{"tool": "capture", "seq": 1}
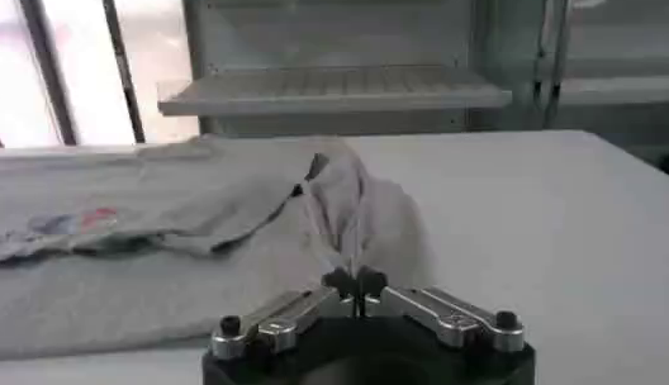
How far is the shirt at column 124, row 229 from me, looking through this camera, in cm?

~34.3 centimetres

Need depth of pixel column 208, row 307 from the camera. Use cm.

~25.6 centimetres

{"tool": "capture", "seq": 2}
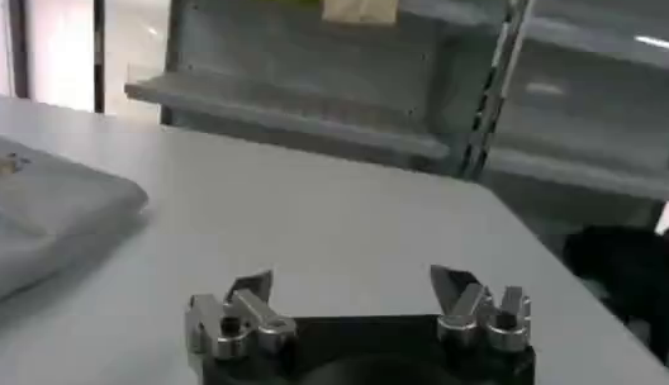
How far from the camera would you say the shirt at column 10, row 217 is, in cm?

~27.8 centimetres

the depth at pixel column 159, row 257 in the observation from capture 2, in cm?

~31.7 centimetres

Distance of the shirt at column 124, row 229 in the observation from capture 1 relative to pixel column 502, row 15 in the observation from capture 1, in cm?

~110.4 centimetres

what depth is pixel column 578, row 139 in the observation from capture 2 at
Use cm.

~154.9 centimetres

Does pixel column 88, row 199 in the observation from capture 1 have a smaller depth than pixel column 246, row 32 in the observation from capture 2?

yep

